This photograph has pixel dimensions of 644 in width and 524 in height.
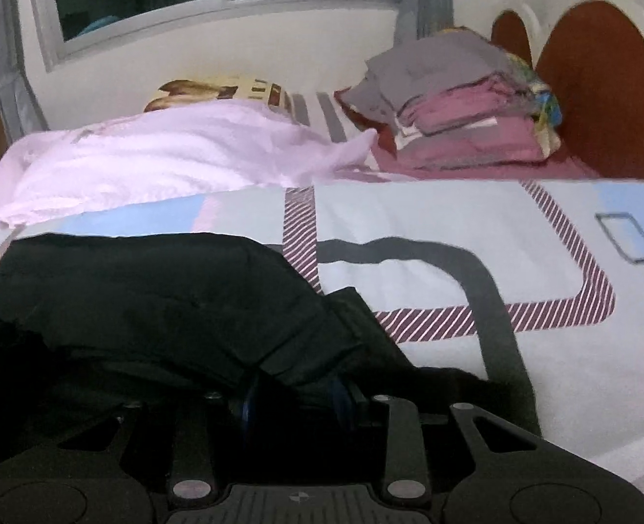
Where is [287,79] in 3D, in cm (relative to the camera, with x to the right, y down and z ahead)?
(-13.9, -77.1, 140.5)

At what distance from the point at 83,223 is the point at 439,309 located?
0.31 meters

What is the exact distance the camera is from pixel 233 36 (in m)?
1.26

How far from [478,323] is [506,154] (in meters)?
0.90

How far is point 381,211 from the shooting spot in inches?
10.80

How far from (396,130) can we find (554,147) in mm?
530

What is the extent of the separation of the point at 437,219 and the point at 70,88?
1732mm

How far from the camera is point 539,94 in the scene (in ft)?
2.89

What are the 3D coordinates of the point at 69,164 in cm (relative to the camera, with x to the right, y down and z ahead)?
(-38.3, -16.0, 45.0)

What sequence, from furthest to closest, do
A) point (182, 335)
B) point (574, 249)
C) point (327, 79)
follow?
point (327, 79) > point (574, 249) > point (182, 335)

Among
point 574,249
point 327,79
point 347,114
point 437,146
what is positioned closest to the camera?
point 574,249

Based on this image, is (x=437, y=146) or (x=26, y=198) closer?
(x=26, y=198)

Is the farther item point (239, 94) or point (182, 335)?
point (239, 94)

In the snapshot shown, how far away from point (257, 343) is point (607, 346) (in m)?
0.21

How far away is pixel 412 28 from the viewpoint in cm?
124.4

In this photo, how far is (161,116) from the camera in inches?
20.67

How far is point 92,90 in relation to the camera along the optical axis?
1268 mm

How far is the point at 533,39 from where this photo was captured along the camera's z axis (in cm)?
96.4

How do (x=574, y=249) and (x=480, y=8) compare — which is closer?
(x=574, y=249)

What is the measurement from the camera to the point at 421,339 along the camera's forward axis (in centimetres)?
18.7

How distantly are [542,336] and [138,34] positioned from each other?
5.501ft

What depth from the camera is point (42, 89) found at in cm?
118.4

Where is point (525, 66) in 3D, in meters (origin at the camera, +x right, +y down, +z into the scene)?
(0.702, -0.688, 0.987)
